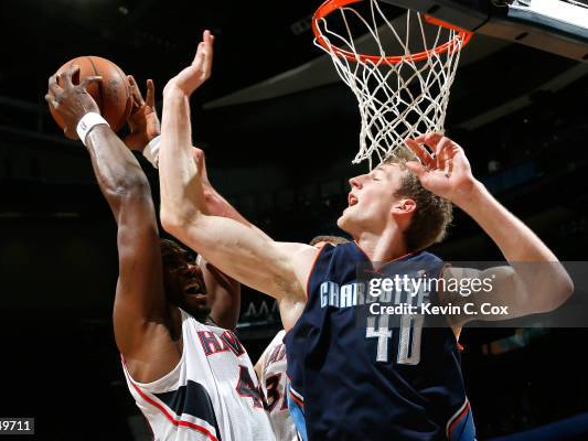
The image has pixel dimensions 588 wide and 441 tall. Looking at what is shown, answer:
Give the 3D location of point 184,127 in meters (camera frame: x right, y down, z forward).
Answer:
(-0.33, -0.28, 2.21)

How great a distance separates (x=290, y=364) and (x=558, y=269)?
29.5 inches

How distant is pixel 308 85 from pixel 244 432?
1000 centimetres

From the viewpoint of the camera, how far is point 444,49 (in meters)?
3.45

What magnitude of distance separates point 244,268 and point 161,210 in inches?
11.6

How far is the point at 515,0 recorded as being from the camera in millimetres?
2436

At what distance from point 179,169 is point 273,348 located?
4.75 ft

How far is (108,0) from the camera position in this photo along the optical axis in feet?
28.2

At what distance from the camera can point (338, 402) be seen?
1.91 m

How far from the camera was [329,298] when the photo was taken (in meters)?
2.02

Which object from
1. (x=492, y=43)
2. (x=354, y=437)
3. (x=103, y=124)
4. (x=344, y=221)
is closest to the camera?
(x=354, y=437)

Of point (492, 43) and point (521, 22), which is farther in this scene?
point (492, 43)

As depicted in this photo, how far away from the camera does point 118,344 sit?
2642mm

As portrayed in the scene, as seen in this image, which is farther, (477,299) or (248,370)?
(248,370)

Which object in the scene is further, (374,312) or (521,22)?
(521,22)

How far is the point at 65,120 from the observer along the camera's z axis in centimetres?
275

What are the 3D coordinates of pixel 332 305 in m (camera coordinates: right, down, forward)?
(0.10, 0.23, 2.01)

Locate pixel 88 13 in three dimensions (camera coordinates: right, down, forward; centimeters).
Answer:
(-238, -240, 862)

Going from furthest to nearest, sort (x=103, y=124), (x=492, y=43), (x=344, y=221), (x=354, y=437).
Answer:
(x=492, y=43), (x=103, y=124), (x=344, y=221), (x=354, y=437)

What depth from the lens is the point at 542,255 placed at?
5.85ft

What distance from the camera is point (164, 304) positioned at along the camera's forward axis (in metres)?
2.66

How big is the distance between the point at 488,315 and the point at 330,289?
432 millimetres

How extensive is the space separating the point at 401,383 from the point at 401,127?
7.85 ft
